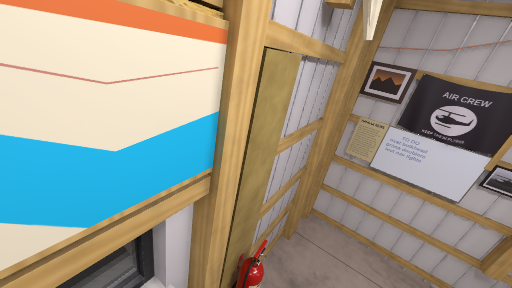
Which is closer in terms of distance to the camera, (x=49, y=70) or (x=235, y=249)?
(x=49, y=70)

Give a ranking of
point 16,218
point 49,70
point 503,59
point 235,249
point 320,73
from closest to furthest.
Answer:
point 49,70 < point 16,218 < point 235,249 < point 320,73 < point 503,59

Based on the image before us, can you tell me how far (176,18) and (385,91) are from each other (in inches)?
97.71

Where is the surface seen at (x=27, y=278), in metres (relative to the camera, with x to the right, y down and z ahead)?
(-0.425, 0.250, 0.378)

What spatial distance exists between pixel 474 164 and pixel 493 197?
407mm

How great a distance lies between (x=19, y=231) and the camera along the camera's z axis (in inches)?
13.31

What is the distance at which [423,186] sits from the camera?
2310 millimetres

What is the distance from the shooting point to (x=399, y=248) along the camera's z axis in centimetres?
269.3

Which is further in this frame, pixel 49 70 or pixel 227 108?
pixel 227 108

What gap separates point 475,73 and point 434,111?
17.13 inches

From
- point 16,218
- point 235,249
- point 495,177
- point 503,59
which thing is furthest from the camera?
point 495,177

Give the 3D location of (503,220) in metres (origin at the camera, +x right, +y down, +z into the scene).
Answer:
(2.511, 0.776, 2.059)

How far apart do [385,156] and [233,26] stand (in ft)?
8.365

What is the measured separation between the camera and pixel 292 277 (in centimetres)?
235.7

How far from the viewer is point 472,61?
6.199 feet

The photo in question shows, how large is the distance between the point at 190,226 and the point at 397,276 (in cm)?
305.0

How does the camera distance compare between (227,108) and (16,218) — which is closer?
(16,218)

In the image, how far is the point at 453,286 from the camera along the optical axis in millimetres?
2451

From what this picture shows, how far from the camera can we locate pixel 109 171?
0.423 m

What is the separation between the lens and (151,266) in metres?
0.927

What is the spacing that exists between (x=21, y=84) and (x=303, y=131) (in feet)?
5.073

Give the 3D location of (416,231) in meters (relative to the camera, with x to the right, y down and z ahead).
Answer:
(1.969, 1.073, 2.491)

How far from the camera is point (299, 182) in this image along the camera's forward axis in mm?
2464
